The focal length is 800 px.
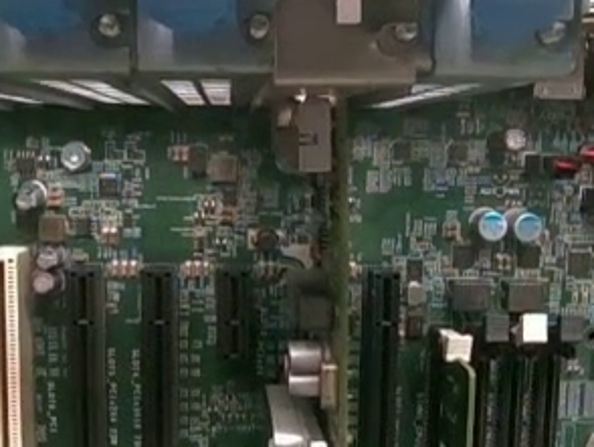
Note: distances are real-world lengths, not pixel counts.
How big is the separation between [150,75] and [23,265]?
0.366 feet

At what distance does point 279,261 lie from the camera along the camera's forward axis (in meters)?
0.22

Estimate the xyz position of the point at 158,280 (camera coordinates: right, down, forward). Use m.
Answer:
(-0.038, 0.015, 0.216)

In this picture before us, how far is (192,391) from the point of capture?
22.6 cm

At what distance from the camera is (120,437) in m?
0.23

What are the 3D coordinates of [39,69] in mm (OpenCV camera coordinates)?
(-36, -21, 110)

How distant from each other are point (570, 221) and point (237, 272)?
96 millimetres

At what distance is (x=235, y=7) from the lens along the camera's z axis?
10.2cm

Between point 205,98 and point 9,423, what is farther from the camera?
point 9,423

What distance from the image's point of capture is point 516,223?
0.22 metres

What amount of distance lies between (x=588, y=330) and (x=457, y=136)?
0.224 ft

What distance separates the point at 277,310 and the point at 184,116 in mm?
60

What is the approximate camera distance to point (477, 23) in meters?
0.11

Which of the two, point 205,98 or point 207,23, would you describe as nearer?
point 207,23

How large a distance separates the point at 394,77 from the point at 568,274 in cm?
13.9

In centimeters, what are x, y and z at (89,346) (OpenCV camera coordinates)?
(-5.8, 3.5, 22.0)

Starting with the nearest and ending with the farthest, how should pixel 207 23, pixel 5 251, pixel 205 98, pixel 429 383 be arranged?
pixel 207 23
pixel 205 98
pixel 5 251
pixel 429 383

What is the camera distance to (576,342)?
21.6 centimetres

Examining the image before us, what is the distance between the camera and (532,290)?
0.23 metres

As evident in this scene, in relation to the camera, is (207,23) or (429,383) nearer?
(207,23)

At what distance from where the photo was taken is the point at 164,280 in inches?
8.47

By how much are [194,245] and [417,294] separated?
64mm

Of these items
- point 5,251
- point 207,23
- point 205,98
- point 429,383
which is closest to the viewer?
point 207,23
